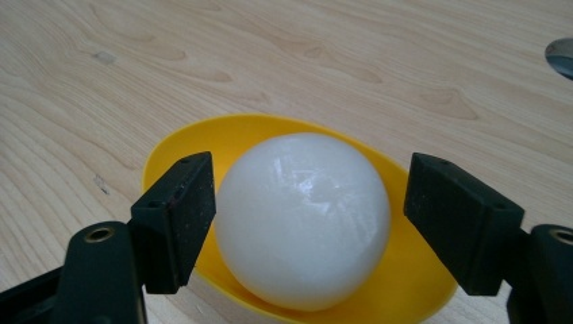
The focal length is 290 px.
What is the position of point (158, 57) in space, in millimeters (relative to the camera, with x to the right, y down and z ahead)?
(-106, -87, 243)

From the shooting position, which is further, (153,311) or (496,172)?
(496,172)

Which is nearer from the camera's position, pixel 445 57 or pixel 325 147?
pixel 325 147

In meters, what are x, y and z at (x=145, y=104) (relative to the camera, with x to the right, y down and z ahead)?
(-0.104, -0.042, 0.217)

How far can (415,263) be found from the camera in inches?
3.82

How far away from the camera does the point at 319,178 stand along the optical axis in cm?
10.3

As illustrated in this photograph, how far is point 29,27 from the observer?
279mm

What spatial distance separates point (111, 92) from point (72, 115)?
0.032m

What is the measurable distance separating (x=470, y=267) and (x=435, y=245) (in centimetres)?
1.3

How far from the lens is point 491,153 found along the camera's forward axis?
0.178m

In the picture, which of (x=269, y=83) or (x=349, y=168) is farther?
(x=269, y=83)

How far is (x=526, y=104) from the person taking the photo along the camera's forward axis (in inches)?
7.65

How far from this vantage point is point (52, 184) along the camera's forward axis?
0.623 ft

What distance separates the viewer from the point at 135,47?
0.251 meters

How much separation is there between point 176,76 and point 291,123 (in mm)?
140

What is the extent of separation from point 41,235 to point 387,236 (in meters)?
0.194

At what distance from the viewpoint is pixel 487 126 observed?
0.188 metres

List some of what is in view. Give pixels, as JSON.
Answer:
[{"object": "white ball", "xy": [304, 218]}]
